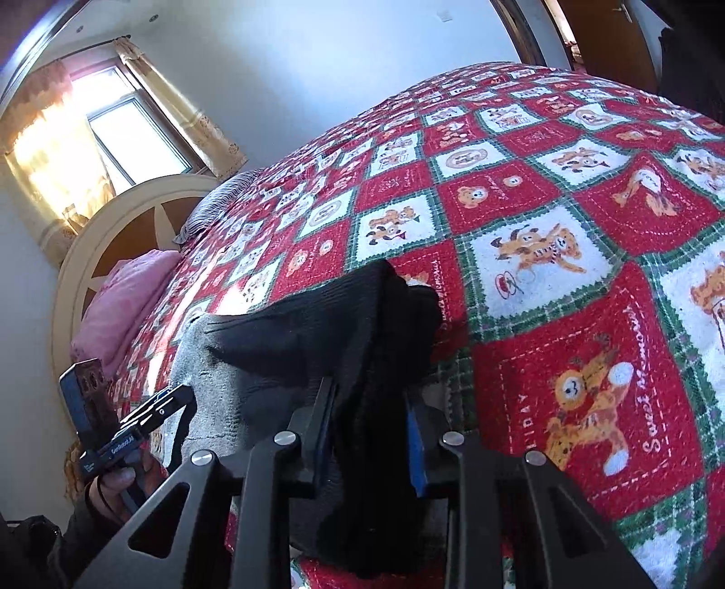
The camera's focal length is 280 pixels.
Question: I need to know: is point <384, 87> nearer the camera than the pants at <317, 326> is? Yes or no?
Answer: No.

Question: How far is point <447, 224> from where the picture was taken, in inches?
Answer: 8.0 in.

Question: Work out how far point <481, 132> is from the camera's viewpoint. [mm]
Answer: 305 mm.

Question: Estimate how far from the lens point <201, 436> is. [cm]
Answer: 19.4 cm.

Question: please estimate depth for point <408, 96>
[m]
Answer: 0.866 m.

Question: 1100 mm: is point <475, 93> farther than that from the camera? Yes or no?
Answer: No.

